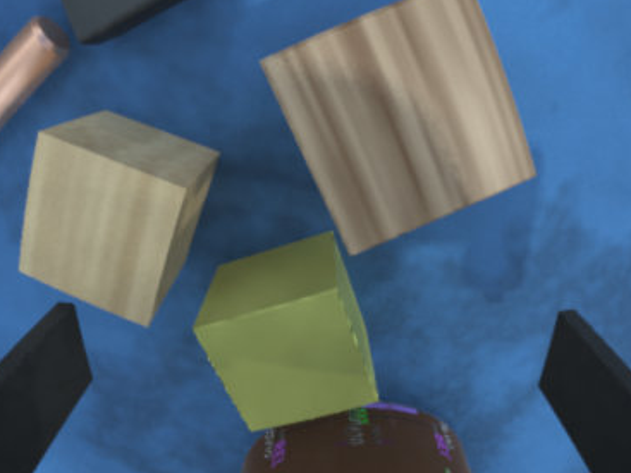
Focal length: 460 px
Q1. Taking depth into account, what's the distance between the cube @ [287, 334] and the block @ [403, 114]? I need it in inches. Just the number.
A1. 1.8

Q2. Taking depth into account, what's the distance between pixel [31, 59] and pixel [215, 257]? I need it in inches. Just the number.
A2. 2.6

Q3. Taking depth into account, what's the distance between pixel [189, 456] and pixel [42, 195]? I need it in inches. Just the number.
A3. 4.2

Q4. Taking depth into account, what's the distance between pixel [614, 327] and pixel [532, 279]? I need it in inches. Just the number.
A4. 1.6

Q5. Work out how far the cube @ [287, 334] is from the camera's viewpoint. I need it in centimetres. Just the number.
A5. 8.7

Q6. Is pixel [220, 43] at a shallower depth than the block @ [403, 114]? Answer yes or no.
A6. no

